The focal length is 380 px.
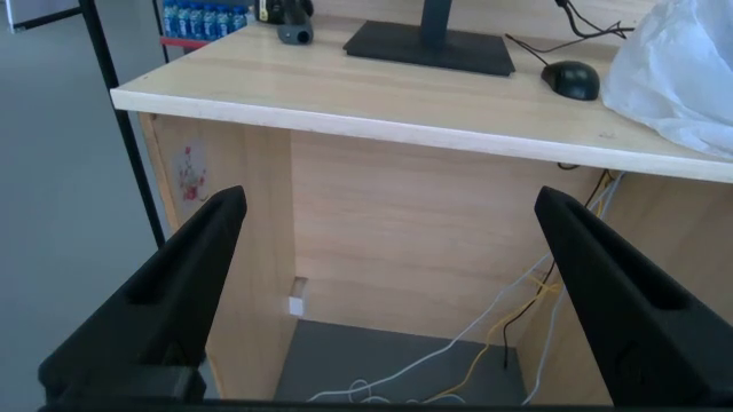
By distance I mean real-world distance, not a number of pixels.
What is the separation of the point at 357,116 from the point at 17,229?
1843mm

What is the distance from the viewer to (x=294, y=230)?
102.2cm

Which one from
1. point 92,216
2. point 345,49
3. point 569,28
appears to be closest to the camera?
point 345,49

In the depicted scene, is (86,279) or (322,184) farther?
(86,279)

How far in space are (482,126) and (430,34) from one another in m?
0.284

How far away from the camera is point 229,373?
72.6 centimetres

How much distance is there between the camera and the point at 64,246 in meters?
1.484

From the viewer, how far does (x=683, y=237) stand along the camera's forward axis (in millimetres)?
638

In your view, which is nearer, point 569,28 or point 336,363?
point 569,28

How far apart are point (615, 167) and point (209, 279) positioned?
1.155 feet

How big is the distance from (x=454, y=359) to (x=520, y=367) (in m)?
0.211

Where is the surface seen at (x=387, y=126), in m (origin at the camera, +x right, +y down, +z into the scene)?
(0.023, -0.075, 0.326)

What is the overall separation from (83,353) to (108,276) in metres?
1.621

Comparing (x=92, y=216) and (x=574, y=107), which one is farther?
(x=92, y=216)

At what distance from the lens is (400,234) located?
3.267 ft

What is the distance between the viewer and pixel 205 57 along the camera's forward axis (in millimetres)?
446

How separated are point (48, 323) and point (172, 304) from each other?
1.604 metres

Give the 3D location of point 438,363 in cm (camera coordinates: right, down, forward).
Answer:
(24.1, 47.0, 116.2)

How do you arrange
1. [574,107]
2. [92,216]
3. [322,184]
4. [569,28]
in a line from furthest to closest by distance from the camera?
1. [92,216]
2. [322,184]
3. [569,28]
4. [574,107]

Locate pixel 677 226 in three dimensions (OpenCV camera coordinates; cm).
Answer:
(56.2, 2.3, 65.2)

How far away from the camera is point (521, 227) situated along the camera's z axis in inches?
37.16

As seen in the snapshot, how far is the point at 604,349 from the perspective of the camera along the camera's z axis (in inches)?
3.67

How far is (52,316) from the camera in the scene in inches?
50.56
